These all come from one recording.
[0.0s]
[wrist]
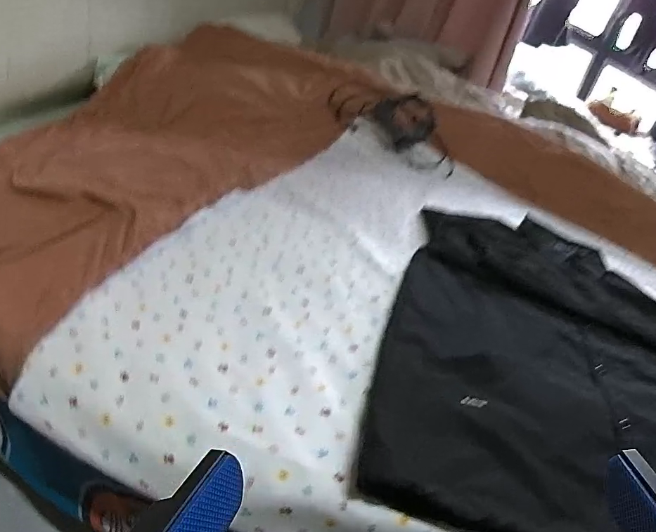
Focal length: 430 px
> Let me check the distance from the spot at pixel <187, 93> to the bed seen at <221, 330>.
624 millimetres
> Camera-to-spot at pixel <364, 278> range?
460 millimetres
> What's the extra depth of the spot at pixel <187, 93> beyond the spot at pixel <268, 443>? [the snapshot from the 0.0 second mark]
524 millimetres
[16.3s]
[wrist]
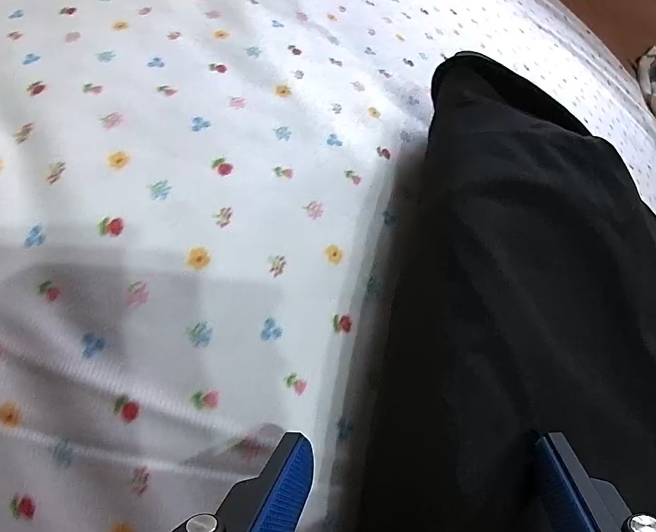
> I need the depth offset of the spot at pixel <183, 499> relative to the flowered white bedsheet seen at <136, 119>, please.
-37 millimetres
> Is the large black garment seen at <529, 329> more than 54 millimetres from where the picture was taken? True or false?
true
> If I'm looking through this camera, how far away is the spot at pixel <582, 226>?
145 millimetres
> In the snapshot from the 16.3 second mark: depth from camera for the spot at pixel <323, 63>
192 millimetres
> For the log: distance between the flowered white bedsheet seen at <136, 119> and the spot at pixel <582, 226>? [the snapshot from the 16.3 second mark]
169 millimetres
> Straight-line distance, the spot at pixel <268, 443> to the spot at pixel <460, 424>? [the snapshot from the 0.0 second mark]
141 millimetres
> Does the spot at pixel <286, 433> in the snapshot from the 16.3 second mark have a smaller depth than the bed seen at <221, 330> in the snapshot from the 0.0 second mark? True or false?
true
